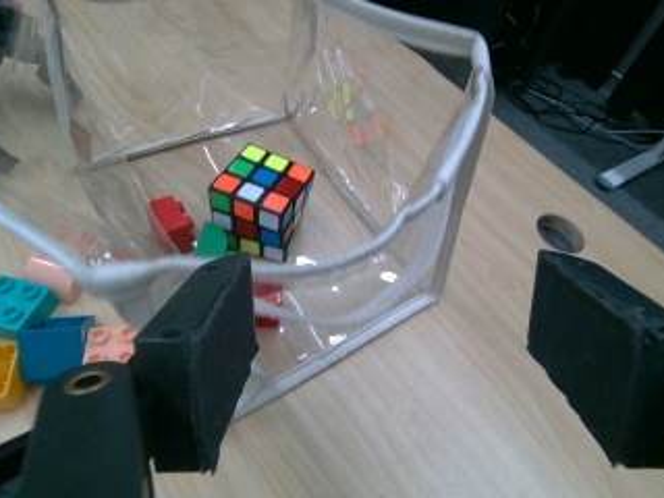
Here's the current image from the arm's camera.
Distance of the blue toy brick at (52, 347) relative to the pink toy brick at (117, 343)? Approximately 3.2 centimeters.
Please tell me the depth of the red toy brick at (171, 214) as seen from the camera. Around 31.4 centimeters.
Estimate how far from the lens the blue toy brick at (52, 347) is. About 25.0 centimeters from the camera.
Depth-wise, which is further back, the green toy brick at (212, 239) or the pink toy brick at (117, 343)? The green toy brick is the farther one.
